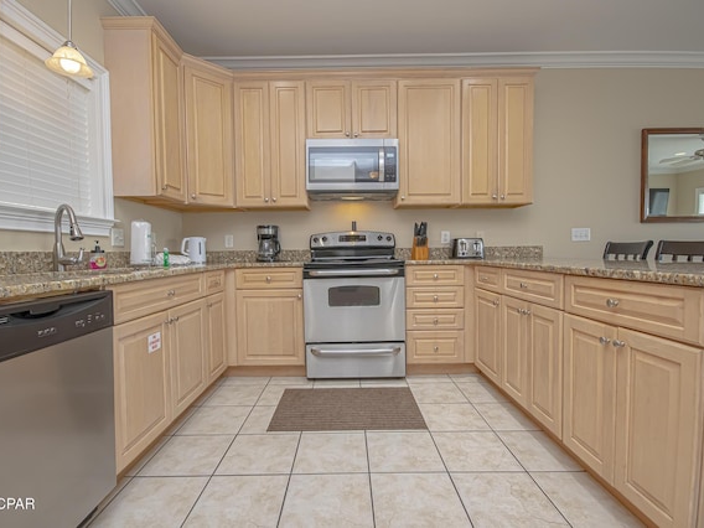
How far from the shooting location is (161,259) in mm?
2351

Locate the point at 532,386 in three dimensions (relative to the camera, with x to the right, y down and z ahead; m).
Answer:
(0.97, 0.66, 1.88)

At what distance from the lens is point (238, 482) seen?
58.2 inches

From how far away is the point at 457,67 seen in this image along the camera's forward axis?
293 centimetres

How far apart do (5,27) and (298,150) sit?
5.80 feet

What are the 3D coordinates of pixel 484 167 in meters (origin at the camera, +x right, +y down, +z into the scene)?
(1.11, -0.81, 2.91)

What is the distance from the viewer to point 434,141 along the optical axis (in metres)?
2.90

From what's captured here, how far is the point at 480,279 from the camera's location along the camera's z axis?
8.58 ft

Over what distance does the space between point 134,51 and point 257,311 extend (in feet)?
6.32

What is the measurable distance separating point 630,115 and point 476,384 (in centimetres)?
286

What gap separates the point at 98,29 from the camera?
207 cm

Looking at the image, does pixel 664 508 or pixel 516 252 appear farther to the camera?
pixel 516 252

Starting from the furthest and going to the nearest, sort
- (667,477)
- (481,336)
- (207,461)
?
(481,336), (207,461), (667,477)

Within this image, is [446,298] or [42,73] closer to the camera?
[42,73]

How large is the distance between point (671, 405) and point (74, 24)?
322 cm

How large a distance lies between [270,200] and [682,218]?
3.66 metres

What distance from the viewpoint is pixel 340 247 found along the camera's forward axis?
3047 millimetres

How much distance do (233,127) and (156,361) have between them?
2.02 meters

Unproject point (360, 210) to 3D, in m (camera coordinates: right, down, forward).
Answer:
(0.07, -0.51, 3.21)

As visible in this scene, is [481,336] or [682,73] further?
[682,73]

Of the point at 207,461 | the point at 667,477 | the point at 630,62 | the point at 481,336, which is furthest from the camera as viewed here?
the point at 630,62

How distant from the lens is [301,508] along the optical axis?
133cm

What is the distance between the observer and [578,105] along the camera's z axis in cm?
321
